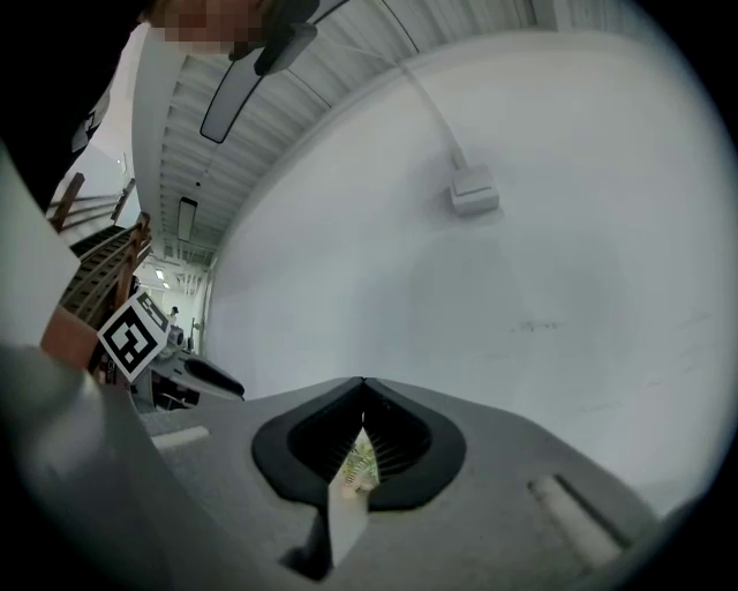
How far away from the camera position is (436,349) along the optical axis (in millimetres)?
301

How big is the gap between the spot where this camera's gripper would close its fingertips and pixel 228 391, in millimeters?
205

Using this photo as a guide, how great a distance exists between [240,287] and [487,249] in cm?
136.1

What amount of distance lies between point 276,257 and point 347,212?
454mm

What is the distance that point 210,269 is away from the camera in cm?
267.6

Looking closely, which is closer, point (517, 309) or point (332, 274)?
point (517, 309)

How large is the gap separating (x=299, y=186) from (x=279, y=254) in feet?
1.222

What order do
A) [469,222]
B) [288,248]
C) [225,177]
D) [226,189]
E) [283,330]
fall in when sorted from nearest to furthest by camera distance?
[469,222], [283,330], [288,248], [225,177], [226,189]

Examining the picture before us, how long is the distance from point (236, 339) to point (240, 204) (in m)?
1.880

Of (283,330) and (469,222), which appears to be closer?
(469,222)

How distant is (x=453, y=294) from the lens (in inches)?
11.82

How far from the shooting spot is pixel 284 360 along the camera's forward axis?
589mm

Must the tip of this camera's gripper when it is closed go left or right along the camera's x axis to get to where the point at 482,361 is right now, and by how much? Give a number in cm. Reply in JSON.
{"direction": "right", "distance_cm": 20.2}

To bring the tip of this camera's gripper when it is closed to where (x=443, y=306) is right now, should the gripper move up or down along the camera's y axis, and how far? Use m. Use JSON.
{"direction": "up", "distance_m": 0.027}

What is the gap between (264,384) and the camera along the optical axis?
0.668 metres

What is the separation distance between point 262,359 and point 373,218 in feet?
2.482

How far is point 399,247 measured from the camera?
0.384 metres

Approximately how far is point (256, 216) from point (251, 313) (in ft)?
2.626

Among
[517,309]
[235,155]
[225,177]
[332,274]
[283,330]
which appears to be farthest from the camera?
[225,177]

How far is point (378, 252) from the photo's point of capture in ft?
1.363

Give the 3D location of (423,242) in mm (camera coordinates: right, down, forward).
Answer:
(120, -104, 351)

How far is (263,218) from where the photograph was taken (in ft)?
3.339

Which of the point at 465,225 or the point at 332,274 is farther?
the point at 332,274

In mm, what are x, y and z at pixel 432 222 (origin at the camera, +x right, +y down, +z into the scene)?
(141, -150, 345)

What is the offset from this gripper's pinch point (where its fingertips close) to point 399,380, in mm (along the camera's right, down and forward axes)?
(73, 126, 223)

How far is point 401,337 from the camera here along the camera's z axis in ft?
1.134

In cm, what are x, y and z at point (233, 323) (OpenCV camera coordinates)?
(-96.4, 22.8, 107.0)
